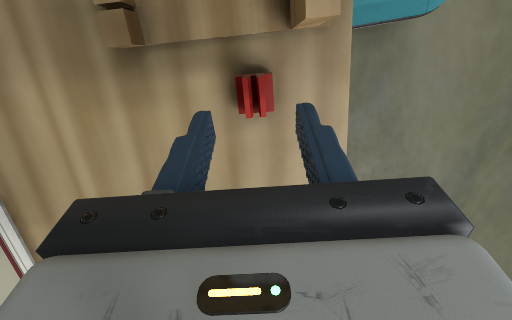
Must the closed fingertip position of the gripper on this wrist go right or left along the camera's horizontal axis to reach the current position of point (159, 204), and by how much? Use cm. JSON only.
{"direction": "left", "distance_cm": 2.8}

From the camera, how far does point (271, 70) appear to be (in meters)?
0.221

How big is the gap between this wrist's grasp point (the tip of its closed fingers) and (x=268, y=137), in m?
0.083

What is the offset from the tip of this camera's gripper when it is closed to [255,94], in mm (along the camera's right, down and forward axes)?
(1, -29, 49)

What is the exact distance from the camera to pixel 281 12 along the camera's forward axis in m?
0.199

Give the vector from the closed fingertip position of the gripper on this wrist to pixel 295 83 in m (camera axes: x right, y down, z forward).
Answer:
(0.035, -0.042, 0.063)

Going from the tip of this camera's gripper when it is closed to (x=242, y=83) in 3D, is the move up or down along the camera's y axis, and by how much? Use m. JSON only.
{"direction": "up", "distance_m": 0.032}

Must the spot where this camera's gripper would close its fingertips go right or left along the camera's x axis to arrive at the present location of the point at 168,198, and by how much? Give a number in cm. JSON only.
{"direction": "left", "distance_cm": 2.6}

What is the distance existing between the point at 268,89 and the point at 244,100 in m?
0.026

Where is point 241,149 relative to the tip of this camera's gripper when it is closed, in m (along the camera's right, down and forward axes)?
(-0.013, 0.014, 0.087)

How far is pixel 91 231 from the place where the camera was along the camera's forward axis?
7.0 cm

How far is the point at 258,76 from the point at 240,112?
0.037 meters

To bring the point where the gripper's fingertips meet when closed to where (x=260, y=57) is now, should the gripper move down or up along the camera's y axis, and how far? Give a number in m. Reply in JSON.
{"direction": "up", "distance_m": 0.062}

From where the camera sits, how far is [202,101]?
0.763 feet

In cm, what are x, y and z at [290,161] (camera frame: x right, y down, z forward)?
(3.4, 0.1, 25.3)

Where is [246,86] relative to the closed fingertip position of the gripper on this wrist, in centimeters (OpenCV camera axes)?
(-0.6, -3.0, 3.0)

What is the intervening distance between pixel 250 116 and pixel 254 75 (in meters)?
0.034

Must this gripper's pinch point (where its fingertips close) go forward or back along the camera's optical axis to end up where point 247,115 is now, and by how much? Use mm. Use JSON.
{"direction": "forward", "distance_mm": 38}

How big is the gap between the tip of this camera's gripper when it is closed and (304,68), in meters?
0.090

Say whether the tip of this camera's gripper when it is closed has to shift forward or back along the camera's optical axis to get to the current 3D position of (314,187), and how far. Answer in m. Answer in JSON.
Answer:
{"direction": "back", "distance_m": 0.085}
